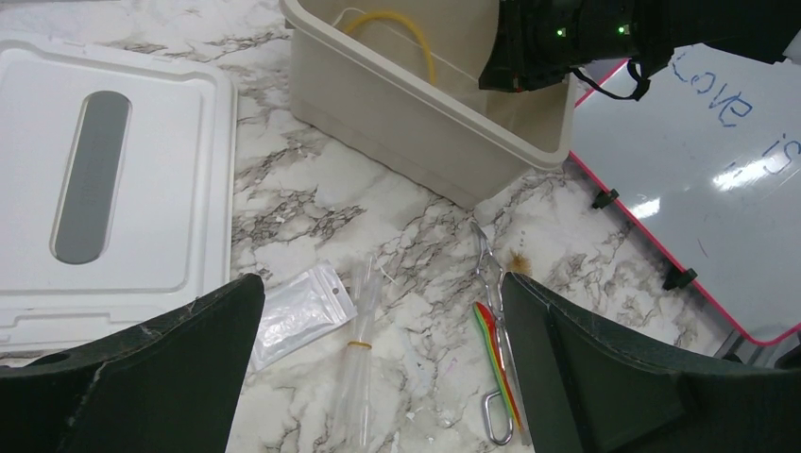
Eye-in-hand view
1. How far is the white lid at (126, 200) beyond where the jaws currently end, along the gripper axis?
approximately 16.0 cm
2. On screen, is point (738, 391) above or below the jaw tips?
below
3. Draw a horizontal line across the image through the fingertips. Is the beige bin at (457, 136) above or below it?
above
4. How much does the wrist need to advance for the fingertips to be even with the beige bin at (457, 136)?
approximately 23.4 cm
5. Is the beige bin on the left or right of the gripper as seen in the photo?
right
